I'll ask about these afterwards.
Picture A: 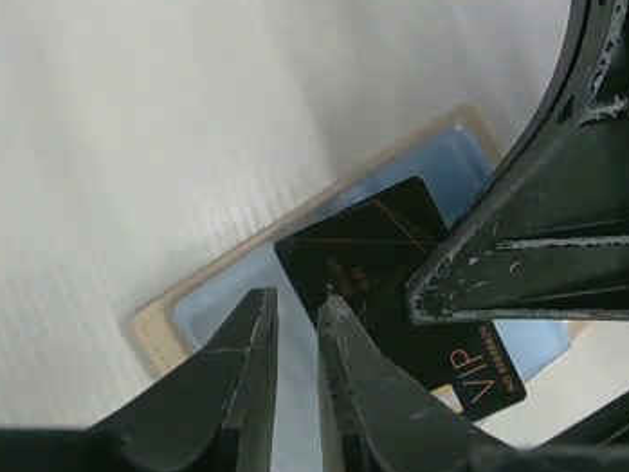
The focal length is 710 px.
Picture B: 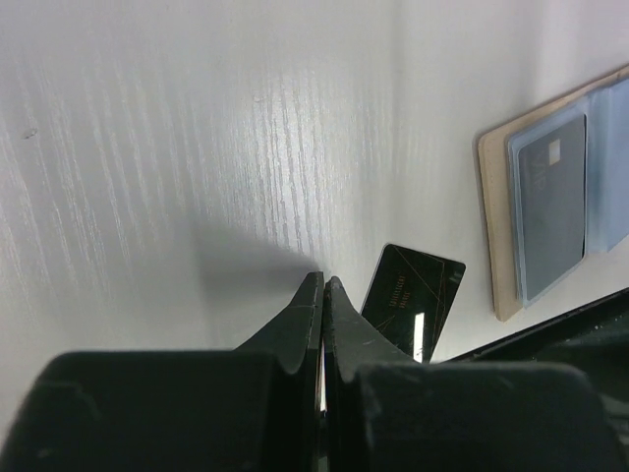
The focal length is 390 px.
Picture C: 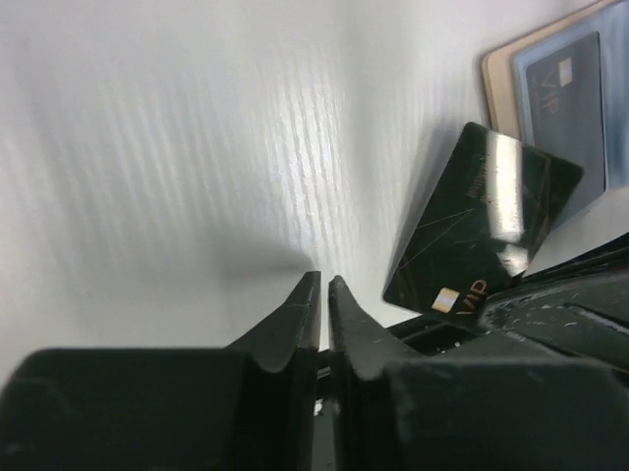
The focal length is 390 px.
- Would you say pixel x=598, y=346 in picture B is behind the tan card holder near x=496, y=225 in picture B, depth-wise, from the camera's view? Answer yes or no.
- yes
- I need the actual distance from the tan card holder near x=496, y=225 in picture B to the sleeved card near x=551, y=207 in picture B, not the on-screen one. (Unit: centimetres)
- 4 cm
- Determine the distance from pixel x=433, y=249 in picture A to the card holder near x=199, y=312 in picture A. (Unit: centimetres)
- 8 cm
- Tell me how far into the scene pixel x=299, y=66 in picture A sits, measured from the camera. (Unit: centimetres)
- 26 cm
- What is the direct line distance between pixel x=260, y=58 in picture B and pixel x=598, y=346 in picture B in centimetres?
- 30 cm
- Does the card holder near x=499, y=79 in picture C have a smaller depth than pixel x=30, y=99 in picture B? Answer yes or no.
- no
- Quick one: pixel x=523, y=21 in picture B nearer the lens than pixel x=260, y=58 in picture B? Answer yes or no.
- no
